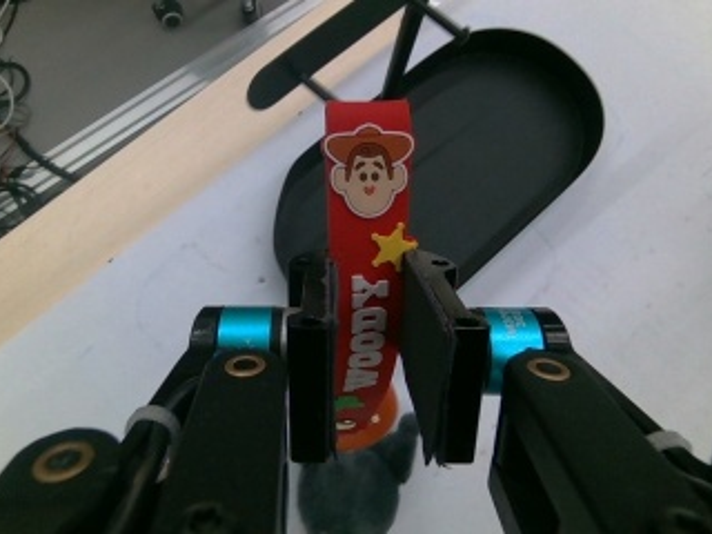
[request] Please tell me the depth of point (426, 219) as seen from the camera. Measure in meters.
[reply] 0.392 meters
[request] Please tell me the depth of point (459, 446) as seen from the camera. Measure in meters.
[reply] 0.085 meters
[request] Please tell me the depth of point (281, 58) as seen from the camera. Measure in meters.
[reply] 0.204 meters
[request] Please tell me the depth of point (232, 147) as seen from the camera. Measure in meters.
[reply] 0.420 meters
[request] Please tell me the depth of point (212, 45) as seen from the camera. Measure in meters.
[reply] 1.164 meters
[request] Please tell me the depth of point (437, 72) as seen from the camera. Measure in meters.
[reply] 0.424 meters
